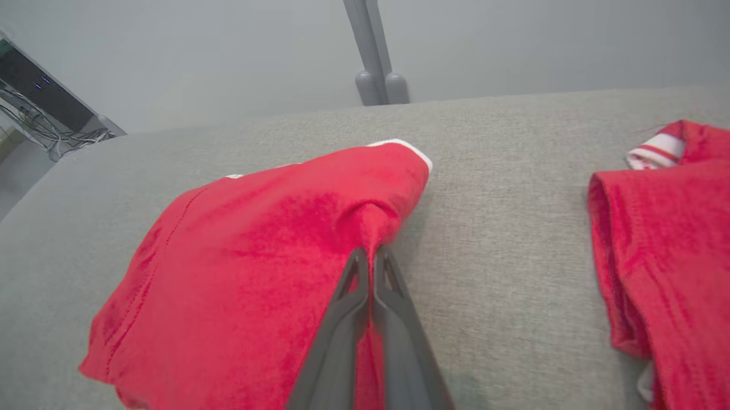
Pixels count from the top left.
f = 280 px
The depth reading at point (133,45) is twenty-six inches.
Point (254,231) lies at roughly five inches from the camera.
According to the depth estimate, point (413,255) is seven inches from the camera.
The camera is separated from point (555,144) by eight inches.
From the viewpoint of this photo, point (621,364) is five inches away.
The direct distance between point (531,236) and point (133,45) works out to thirty-seven inches.
